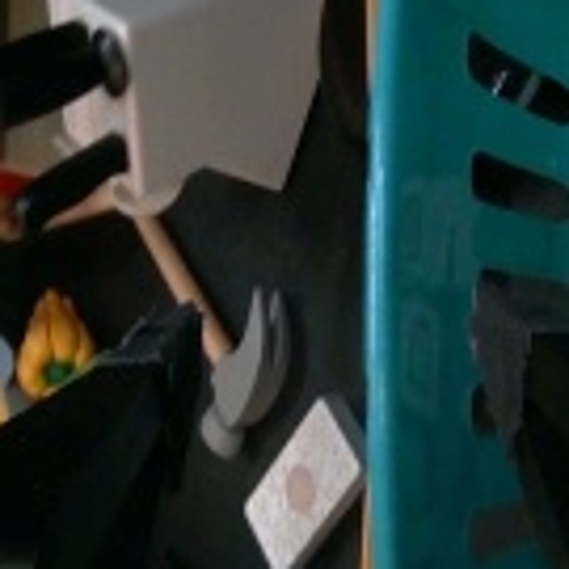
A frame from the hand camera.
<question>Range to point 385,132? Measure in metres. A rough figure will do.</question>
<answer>~0.18 metres.</answer>
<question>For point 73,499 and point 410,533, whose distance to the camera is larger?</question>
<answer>Point 410,533.</answer>
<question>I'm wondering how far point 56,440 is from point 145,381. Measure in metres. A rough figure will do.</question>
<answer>~0.02 metres.</answer>
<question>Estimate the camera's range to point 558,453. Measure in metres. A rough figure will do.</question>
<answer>~0.12 metres.</answer>
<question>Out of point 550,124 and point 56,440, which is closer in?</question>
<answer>Point 56,440.</answer>
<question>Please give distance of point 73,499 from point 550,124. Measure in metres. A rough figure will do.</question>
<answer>~0.24 metres.</answer>
